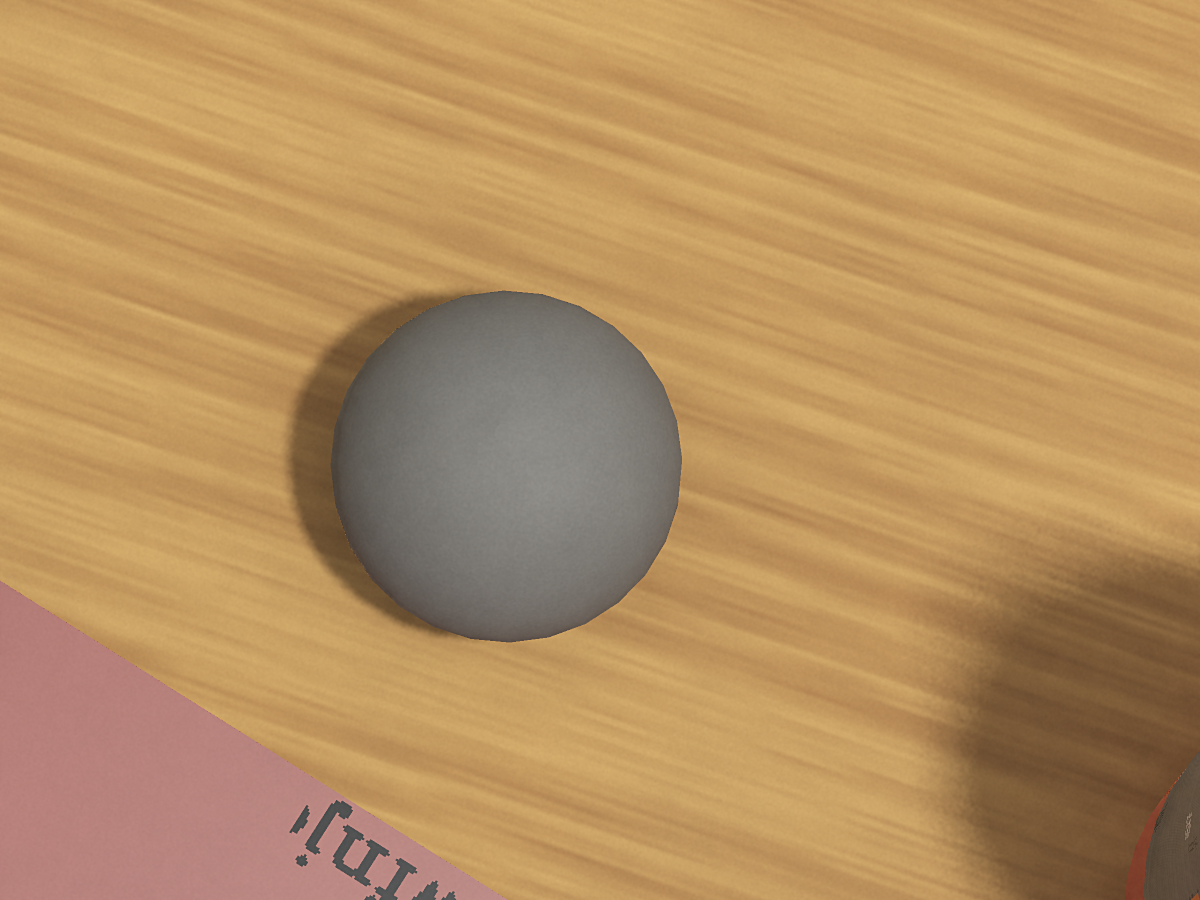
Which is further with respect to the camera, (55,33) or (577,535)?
(55,33)

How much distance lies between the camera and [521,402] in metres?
1.024

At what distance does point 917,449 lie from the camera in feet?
3.576

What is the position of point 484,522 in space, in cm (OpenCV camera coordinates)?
(-2.1, 1.3, 102.3)

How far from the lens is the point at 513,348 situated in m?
1.030

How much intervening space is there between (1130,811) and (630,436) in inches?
5.09

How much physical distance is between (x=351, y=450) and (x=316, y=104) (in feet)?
0.310

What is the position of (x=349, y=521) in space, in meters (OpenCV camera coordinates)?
(-0.047, 0.013, 1.044)

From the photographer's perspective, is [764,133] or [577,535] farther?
[764,133]

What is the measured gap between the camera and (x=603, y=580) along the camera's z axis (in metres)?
1.037

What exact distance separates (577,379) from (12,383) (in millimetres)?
128

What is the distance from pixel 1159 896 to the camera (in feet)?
3.306

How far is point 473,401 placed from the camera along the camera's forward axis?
1025mm

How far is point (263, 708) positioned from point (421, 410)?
85 mm

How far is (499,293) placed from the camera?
3.440 ft

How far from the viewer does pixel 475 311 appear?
104.0cm

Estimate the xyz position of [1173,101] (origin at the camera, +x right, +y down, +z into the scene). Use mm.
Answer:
(114, -69, 1103)

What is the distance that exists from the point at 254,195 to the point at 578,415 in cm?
10.7

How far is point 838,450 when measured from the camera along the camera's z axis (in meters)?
1.090
